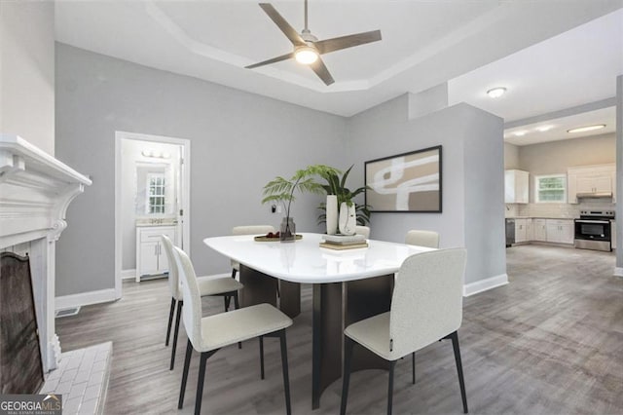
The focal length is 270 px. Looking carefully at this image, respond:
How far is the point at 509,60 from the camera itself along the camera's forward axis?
3.67m

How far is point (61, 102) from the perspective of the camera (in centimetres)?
291

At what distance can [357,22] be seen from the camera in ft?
9.25

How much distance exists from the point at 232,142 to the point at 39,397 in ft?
10.9

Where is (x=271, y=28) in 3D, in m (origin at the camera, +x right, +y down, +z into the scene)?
(-0.43, -1.90, 2.87)

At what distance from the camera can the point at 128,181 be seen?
4473mm

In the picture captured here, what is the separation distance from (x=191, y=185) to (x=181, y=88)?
1309 mm

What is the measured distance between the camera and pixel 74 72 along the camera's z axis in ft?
9.78

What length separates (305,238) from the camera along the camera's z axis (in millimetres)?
2572

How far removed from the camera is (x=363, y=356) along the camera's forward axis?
67.1 inches

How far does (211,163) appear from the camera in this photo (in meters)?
3.86

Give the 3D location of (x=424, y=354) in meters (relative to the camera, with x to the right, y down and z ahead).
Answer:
(0.85, 1.10, 2.02)

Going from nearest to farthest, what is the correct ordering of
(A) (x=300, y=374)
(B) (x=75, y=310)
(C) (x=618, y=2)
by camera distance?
(A) (x=300, y=374) < (C) (x=618, y=2) < (B) (x=75, y=310)

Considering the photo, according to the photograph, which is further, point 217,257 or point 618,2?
point 217,257

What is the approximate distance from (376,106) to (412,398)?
429 cm

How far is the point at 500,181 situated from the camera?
3912mm

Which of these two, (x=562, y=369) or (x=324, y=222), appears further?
(x=324, y=222)

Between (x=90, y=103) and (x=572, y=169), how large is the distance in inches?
408

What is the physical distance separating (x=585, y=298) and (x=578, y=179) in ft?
18.8

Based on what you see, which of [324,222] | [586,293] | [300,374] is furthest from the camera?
[324,222]

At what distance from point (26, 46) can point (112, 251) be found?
237cm

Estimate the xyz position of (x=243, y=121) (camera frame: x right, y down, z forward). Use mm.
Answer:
(-1037, -1321, 4129)

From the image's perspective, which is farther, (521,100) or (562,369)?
(521,100)
